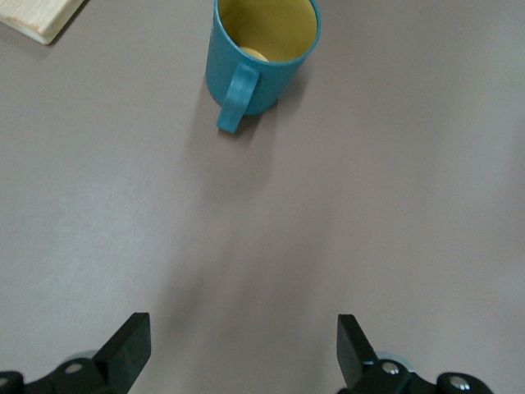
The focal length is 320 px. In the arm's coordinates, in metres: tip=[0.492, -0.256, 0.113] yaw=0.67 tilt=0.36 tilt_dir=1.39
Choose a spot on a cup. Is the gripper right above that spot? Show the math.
Cup: at (261, 40)
Spot straight below the gripper: (216, 290)
Offset right in the picture ≈ 0.040 m
Offset up in the picture ≈ 0.236 m
Picture right, in the arm's axes = (cos(yaw), sin(yaw)) = (cos(0.67), sin(0.67)) = (0.784, 0.621)
Picture up, in the arm's axes = (-sin(yaw), cos(yaw)) = (-0.621, 0.784)
Move = offset right × picture right + offset up × picture up = 0.040 × (0.784, 0.621) + 0.236 × (-0.621, 0.784) = (-0.115, 0.210) m
New position = tip + move = (0.492, -0.256) + (-0.115, 0.210) = (0.377, -0.046) m
Distance to move = √((-0.115)² + 0.210²) = 0.239 m
Lined up (within 0.02 m)? 0.239 ≥ 0.02, so no
